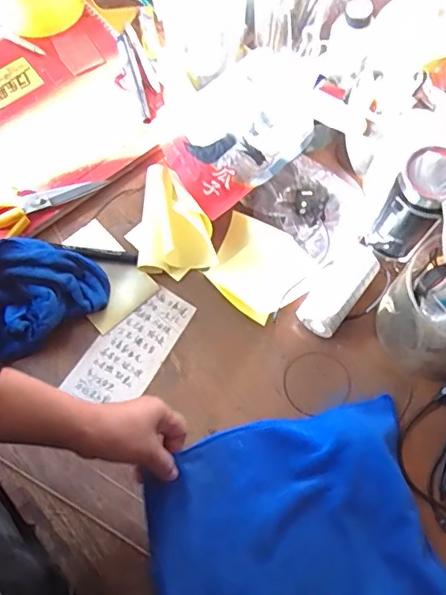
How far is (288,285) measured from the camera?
0.589 metres

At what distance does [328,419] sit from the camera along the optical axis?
0.560m

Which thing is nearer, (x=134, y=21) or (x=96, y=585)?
(x=96, y=585)

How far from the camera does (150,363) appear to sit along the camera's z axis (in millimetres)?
590

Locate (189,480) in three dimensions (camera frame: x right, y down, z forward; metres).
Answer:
(-0.032, 0.178, 0.500)

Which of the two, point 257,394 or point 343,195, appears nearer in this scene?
point 257,394

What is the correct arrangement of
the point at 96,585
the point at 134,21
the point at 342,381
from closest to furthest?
the point at 96,585 < the point at 342,381 < the point at 134,21

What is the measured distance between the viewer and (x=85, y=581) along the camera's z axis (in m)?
0.506

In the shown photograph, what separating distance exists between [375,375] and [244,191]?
0.848 ft

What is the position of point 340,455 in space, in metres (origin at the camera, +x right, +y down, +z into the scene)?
(0.121, 0.163, 0.536)

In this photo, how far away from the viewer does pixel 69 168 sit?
663 millimetres

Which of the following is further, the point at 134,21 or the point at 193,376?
the point at 134,21

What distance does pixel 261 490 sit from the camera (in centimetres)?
53.0

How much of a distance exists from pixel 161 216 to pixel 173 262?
0.196ft

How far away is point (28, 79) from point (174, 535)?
0.605 meters

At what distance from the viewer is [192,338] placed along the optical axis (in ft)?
1.978

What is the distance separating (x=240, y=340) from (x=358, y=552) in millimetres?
247

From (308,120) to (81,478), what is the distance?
46.9cm

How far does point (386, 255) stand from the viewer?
617mm

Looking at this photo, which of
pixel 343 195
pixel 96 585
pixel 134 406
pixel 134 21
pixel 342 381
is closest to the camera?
pixel 134 406

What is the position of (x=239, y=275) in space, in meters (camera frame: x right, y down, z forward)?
(0.019, -0.025, 0.616)

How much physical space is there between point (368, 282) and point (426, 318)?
111 mm

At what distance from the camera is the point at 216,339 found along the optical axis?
0.601 meters
